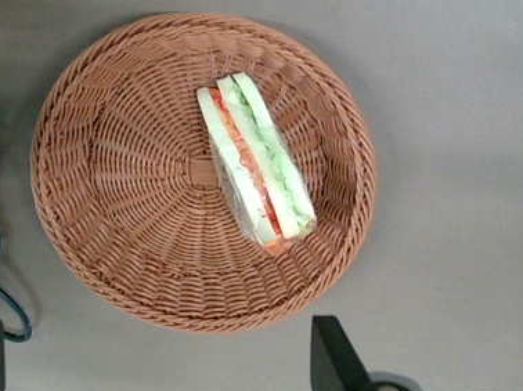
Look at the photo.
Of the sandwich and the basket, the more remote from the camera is the basket.
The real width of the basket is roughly 29.3 cm.
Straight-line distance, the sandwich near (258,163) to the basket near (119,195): 16.9 cm.
